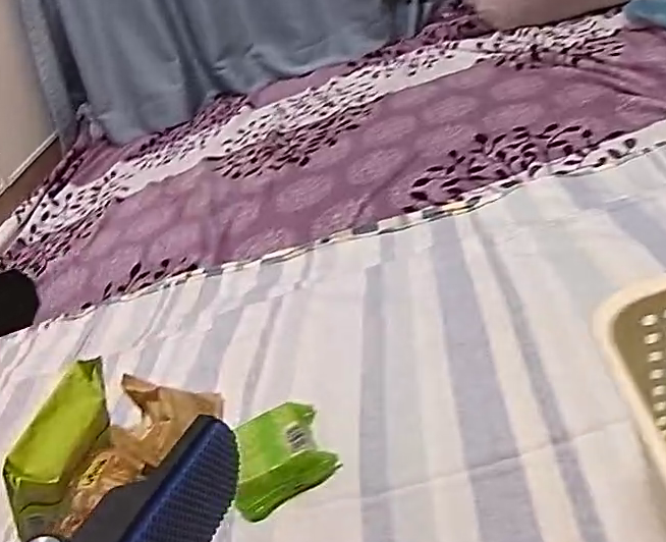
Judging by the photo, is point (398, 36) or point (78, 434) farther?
point (398, 36)

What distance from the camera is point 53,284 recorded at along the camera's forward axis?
104.4cm

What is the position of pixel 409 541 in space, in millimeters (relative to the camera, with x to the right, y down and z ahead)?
(34, 143, 308)

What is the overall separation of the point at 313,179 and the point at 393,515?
2.360 feet

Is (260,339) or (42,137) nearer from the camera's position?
(260,339)

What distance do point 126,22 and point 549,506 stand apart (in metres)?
1.563

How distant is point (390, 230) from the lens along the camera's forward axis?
76.8cm

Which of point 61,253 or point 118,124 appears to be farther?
point 118,124

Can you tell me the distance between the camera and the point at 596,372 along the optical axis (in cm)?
35.1

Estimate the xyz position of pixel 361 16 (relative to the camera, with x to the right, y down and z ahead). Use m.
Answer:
(0.049, -0.625, 1.468)

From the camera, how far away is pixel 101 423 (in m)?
0.446

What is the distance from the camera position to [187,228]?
3.338 feet

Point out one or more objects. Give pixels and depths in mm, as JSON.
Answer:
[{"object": "low bed", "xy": [450, 139], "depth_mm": 940}]

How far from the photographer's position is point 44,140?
60.89 inches

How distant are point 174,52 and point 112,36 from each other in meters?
0.189

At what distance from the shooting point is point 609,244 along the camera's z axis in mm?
473

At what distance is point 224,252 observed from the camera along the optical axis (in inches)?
35.18

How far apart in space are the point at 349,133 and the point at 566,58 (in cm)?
41.3
